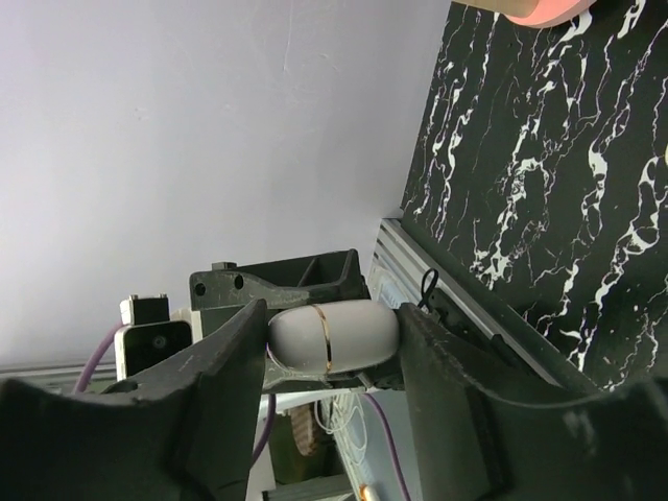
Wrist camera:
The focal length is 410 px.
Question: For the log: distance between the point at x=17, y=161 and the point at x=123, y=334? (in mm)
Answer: 466 millimetres

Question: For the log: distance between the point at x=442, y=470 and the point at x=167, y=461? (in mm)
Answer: 62 millimetres

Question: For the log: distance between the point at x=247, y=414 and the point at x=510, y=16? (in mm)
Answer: 461 millimetres

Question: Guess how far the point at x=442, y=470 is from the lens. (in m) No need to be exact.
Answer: 0.09 metres

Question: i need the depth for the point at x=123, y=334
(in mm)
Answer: 240 millimetres

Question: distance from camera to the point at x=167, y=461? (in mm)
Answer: 64 millimetres

